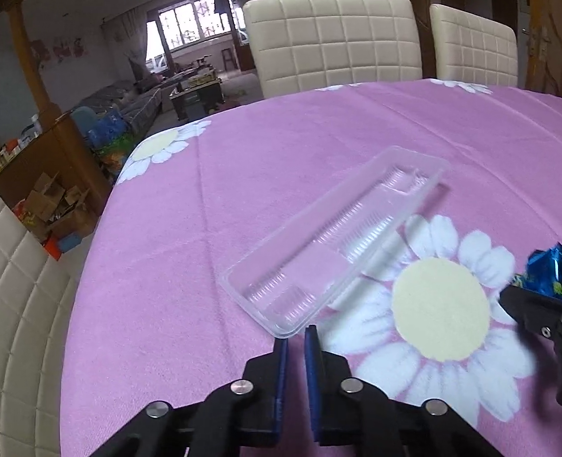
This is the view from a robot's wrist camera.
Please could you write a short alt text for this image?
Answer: Robot gripper in front of a clear plastic tray on a daisy-patterned tablecloth.
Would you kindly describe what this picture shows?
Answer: A clear plastic tray rests on a pink-purple tablecloth printed with white daisies, with dark gripper fingers in front of it and cream padded chairs around the table in a cluttered room.
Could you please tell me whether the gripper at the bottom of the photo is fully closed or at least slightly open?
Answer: The gripper is slightly open, with a narrow gap between its two fingers.
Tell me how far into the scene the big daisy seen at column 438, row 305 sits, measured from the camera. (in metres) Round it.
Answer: 0.12 m
